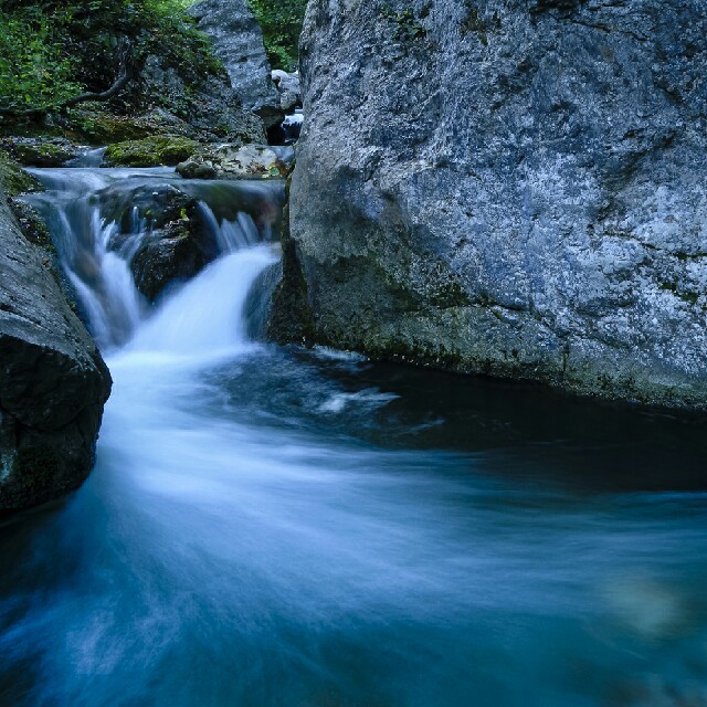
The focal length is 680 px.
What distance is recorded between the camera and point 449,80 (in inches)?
197

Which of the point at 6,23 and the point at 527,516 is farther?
the point at 6,23

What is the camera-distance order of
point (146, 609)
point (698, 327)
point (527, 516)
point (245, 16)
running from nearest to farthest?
point (146, 609), point (527, 516), point (698, 327), point (245, 16)

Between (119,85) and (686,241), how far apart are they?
451 inches

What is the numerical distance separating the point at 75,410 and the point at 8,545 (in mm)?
657

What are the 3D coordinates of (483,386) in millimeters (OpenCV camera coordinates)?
(953, 239, 5023)

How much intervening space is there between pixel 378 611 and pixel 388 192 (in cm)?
346

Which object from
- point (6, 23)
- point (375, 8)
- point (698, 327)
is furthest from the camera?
point (6, 23)

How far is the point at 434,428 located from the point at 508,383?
2.49ft

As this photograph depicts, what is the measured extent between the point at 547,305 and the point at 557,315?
0.10 metres

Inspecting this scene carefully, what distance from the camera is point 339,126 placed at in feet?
18.6

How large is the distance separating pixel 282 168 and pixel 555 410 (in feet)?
21.4

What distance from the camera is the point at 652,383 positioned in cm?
440

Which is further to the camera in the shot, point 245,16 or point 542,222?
point 245,16

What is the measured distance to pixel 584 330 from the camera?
15.2 ft

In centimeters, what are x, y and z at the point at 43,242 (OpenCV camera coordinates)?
(-299, -107, 661)

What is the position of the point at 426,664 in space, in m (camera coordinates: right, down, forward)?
(0.25, 1.07, 2.36)

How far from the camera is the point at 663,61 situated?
13.8 ft

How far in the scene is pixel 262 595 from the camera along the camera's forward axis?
2830mm

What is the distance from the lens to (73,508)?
3.38 metres

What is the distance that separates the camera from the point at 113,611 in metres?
2.74

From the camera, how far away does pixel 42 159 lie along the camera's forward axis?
943 centimetres

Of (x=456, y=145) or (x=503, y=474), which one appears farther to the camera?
(x=456, y=145)
